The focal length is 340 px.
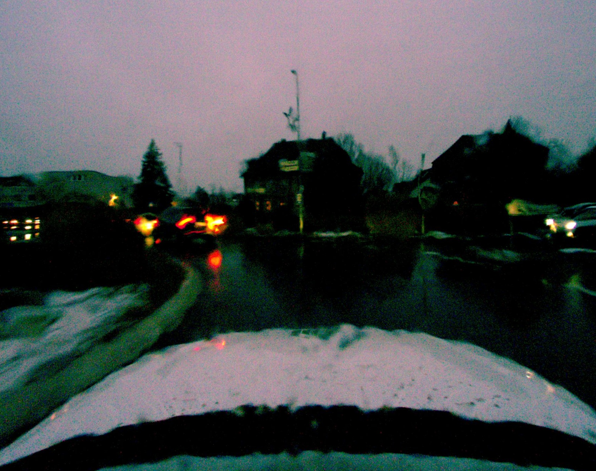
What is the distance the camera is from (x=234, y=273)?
755cm

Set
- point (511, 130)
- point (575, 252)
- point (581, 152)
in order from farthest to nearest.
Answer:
point (511, 130)
point (581, 152)
point (575, 252)

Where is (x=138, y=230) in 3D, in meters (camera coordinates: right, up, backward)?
(-3.04, 0.12, -6.61)

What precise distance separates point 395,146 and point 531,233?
12604mm

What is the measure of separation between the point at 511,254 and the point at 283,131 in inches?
477

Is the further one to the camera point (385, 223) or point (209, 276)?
point (385, 223)

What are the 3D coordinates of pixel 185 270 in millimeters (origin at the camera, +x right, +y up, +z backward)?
(-2365, -708, -7363)

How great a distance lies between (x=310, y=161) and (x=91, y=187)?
7210 cm

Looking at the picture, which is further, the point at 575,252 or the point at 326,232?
the point at 326,232

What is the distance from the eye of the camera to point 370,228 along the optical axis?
16501 mm

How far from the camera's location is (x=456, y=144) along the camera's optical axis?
38046 millimetres

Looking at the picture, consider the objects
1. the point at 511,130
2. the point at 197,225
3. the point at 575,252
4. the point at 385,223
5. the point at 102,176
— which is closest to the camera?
the point at 575,252

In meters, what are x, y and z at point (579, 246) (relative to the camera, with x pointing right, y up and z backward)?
(8.47, -0.31, -9.79)

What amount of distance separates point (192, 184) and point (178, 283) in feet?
114

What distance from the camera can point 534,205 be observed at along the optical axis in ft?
31.6

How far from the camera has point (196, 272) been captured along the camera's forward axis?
7.34 meters

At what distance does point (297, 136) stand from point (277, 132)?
110 centimetres

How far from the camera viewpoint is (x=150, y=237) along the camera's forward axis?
677 cm

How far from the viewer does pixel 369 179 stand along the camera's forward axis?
22.0 m

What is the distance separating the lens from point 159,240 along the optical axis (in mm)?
7583

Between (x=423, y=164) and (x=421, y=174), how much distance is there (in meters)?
0.46

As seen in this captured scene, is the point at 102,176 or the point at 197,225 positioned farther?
the point at 102,176

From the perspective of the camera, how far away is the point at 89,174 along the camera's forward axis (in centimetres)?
7255
